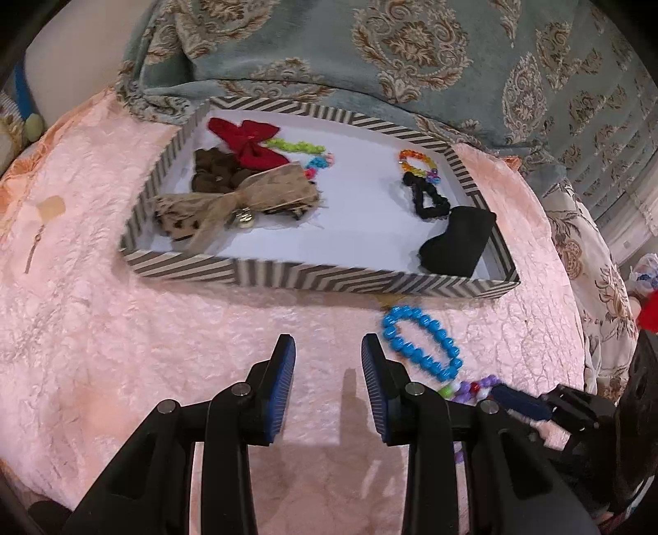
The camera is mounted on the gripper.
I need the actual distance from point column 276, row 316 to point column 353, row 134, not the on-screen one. 24.9 cm
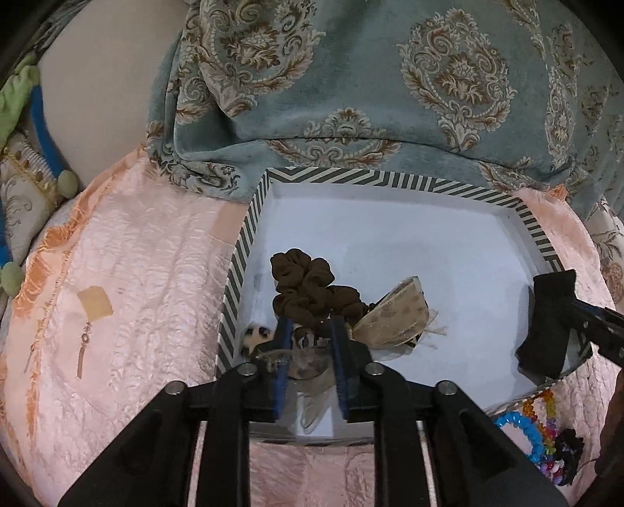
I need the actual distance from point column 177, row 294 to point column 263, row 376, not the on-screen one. 12.9 cm
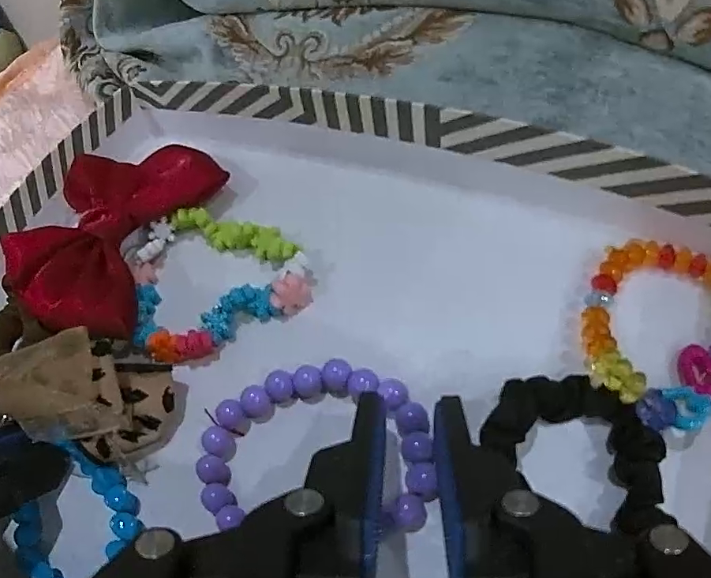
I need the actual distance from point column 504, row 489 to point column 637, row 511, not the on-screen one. 5.3 cm
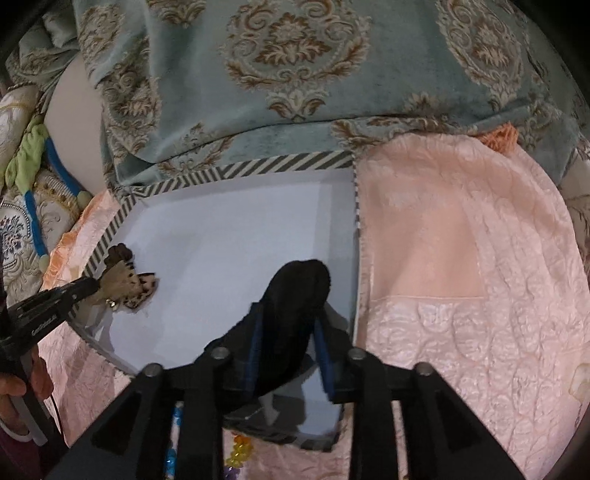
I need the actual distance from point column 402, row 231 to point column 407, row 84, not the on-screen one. 19.8 cm
